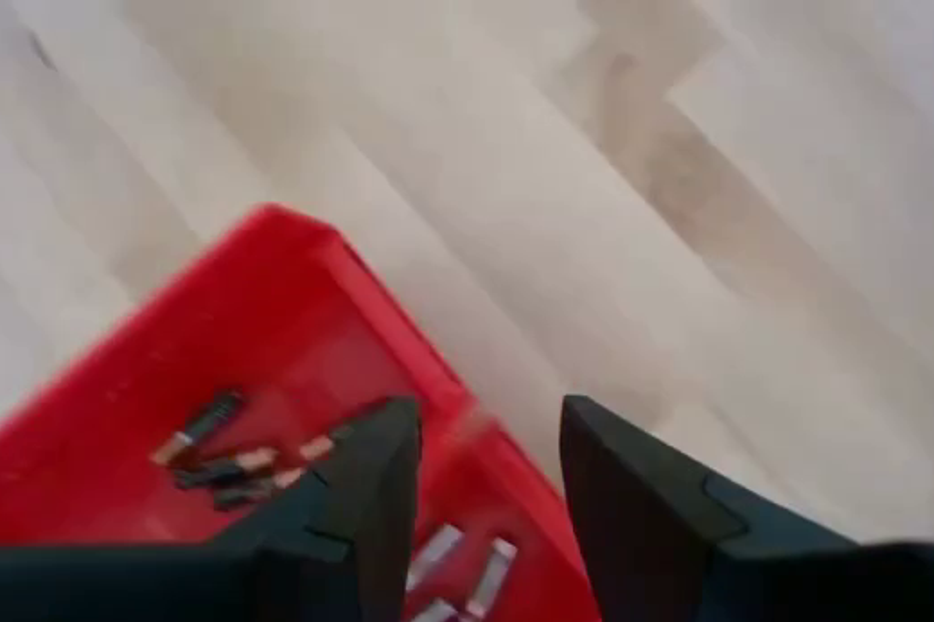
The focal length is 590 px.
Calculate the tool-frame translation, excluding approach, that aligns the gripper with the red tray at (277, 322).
left 3.5 inches, then down 1.6 inches
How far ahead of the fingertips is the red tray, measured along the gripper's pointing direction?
approximately 6.4 inches
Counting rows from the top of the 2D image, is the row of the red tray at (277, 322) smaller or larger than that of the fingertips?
smaller
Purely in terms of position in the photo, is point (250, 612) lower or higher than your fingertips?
lower
